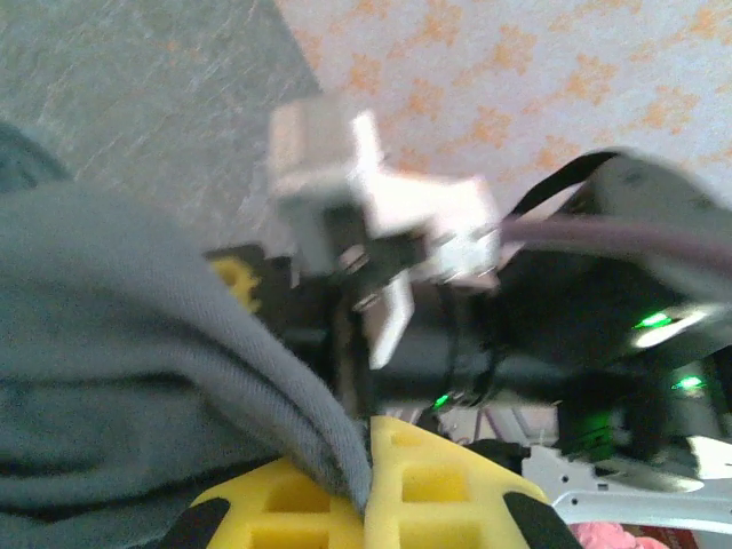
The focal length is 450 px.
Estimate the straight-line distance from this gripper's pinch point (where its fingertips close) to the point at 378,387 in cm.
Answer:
7.9

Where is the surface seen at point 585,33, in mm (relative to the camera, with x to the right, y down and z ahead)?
(251, -270, 497)

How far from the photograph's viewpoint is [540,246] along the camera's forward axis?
15.0 cm

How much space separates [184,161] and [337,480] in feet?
1.263

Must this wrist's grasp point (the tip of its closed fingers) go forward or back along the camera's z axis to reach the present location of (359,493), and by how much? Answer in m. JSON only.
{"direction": "back", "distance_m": 0.029}

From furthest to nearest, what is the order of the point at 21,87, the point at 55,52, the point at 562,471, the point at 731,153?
1. the point at 731,153
2. the point at 562,471
3. the point at 55,52
4. the point at 21,87

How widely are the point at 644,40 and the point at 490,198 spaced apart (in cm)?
24.7

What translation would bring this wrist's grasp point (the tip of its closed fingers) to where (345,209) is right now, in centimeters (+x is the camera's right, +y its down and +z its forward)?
(-0.5, -5.1, 1.9)

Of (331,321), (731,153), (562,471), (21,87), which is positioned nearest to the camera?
(331,321)

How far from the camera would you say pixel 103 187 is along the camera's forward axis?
33.4 cm

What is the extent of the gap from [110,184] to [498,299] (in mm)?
302

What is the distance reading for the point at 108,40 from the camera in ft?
1.207

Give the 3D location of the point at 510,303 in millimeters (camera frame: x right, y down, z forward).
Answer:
(57, 11, 169)

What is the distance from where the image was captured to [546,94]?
0.544m

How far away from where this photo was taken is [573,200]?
0.143 m

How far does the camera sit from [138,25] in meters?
0.395

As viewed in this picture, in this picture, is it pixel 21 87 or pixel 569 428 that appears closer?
pixel 569 428

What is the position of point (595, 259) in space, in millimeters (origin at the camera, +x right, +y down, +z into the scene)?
(70, -5, 133)

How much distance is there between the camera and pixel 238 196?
0.434 metres

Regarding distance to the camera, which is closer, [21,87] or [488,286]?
[488,286]

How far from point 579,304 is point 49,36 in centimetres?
40.2

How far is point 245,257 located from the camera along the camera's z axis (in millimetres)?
179

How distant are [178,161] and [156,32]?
12.7cm

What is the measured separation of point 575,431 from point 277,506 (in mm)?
166

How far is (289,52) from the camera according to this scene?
55.9 cm

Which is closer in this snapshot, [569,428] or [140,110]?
[569,428]

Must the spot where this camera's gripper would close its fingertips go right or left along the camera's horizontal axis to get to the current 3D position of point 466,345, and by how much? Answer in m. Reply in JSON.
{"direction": "right", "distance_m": 0.040}
